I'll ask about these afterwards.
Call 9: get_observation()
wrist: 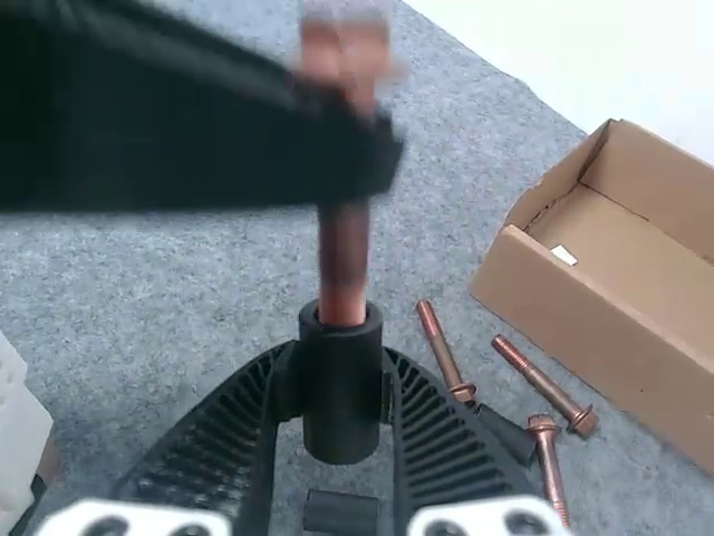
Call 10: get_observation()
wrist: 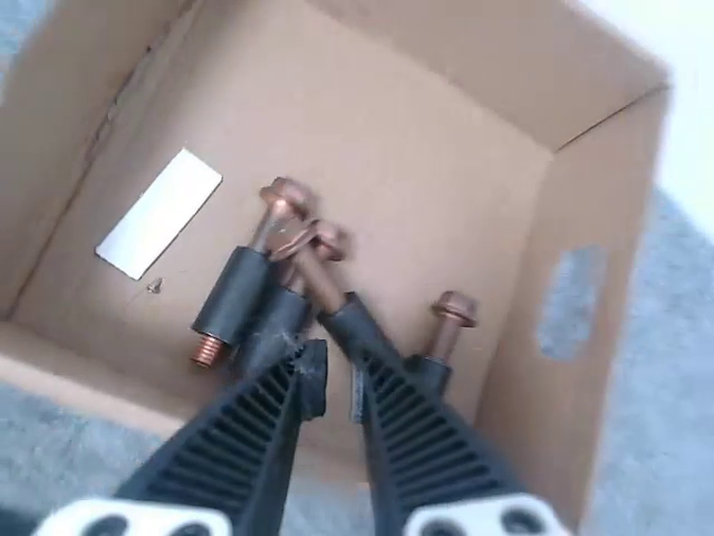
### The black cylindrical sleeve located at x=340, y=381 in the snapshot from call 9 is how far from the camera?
11.8 cm

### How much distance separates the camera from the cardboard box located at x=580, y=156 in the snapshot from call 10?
24.0 cm

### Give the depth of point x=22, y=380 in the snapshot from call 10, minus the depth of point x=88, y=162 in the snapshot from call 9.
2.5 cm

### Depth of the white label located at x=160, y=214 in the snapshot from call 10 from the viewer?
18.6 cm

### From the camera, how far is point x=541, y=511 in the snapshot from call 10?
7.6 cm

